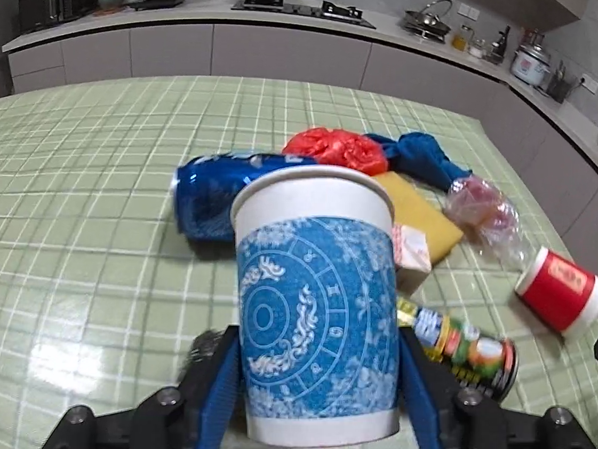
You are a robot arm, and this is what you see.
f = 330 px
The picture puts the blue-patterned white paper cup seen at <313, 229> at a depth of 102 mm.
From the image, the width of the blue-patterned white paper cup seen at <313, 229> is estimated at 53 mm.
